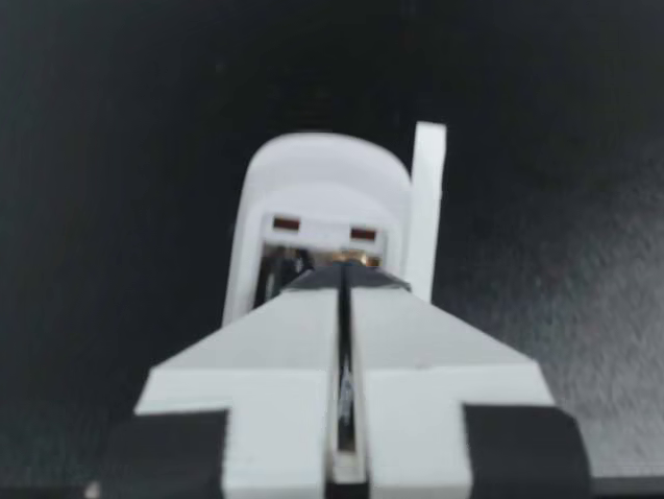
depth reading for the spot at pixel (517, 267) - 20 cm
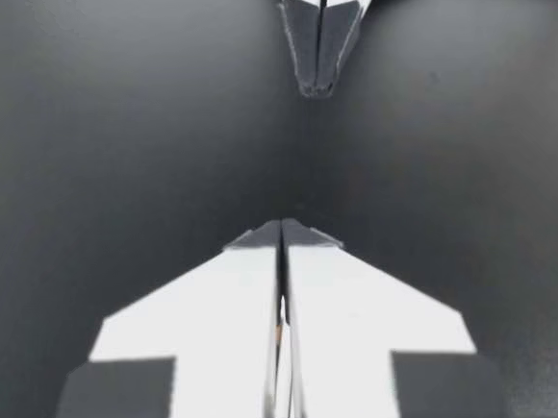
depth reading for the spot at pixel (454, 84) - 47 cm
